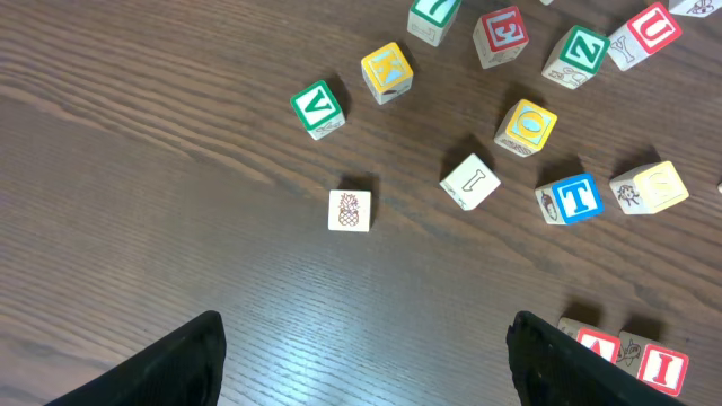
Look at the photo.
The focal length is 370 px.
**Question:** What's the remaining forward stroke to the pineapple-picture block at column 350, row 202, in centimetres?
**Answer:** Approximately 17.2cm.

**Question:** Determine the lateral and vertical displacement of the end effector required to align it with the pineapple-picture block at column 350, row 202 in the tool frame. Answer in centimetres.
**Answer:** The gripper should go 1.0cm left and 4.6cm down.

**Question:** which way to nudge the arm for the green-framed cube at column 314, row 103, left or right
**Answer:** That's left.

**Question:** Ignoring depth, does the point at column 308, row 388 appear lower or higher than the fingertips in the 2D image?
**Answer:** The point at column 308, row 388 is lower in the 2D image.

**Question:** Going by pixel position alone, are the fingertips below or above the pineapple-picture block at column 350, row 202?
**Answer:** The fingertips appear below the pineapple-picture block at column 350, row 202 in the photo.

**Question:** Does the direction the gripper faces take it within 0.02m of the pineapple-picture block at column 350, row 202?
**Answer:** no

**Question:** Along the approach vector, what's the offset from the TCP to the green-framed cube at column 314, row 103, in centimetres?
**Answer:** About 20.9cm.

